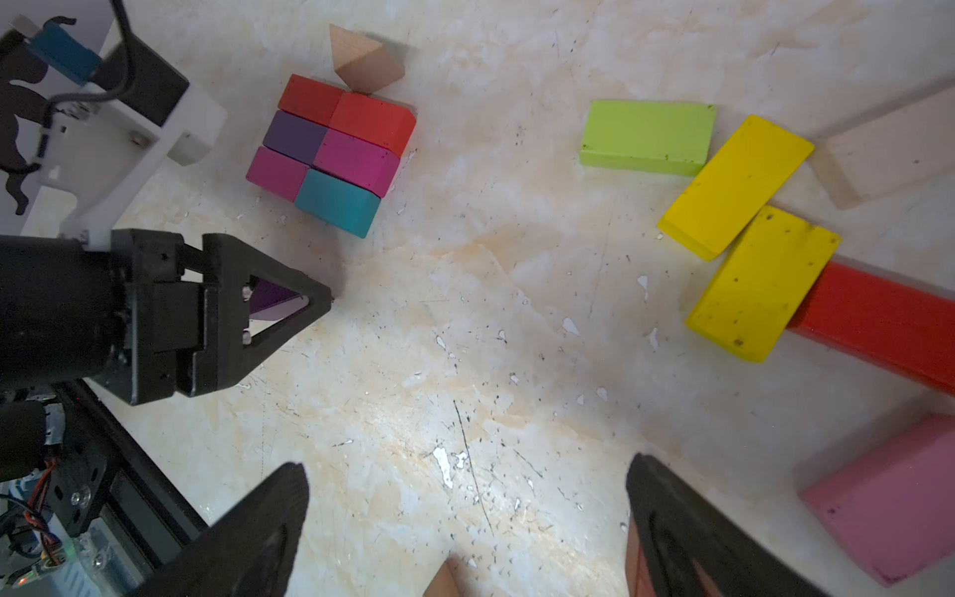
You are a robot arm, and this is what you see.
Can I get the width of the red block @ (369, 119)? 2.8cm
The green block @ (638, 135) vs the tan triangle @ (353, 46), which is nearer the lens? the green block
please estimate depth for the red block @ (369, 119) 23.8cm
